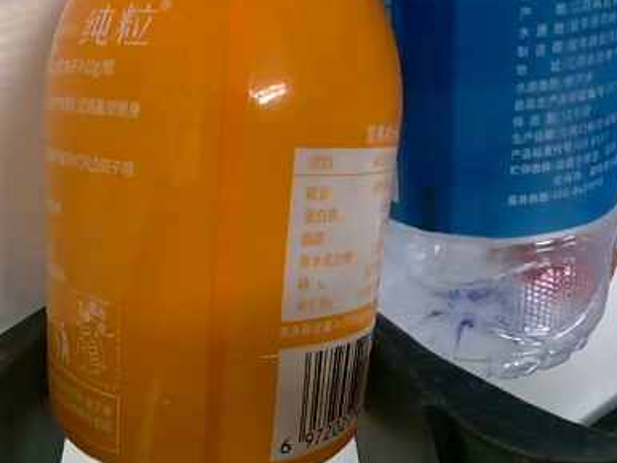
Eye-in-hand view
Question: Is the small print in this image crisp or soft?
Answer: The small print looks soft and slightly blurry.

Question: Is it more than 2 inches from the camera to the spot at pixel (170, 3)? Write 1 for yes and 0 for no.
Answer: 1

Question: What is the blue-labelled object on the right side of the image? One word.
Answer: Bottle

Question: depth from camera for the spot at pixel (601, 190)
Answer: 5.1 inches

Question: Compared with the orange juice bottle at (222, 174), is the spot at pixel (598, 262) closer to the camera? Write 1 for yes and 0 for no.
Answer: 0

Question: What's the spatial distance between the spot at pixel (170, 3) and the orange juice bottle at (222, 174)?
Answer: 1.0 inches

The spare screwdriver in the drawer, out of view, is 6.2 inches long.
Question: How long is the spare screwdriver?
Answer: 6.2 inches

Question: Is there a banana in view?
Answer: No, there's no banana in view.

